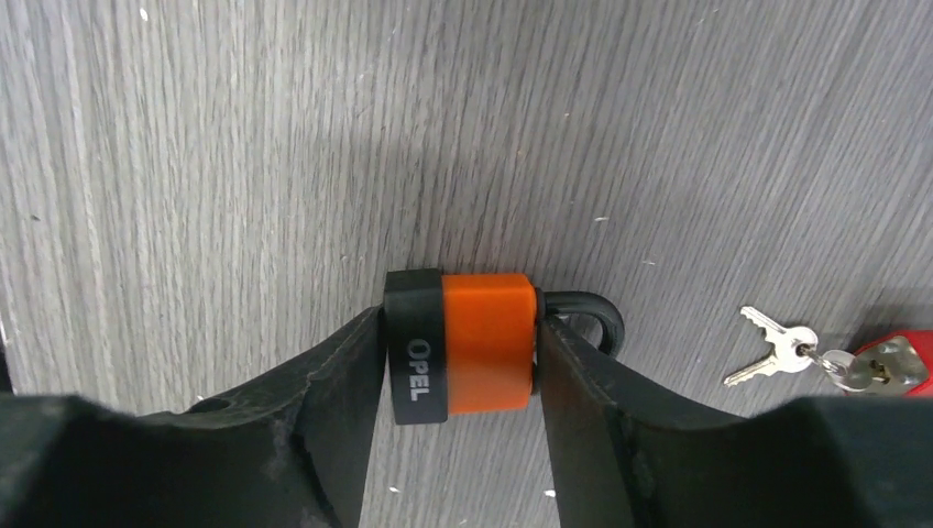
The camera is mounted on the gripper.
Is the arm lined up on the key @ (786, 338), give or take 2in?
No

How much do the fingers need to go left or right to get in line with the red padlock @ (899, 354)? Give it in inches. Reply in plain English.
The arm's lateral step to align the jaws with the red padlock @ (899, 354) is 5.5in to the right.

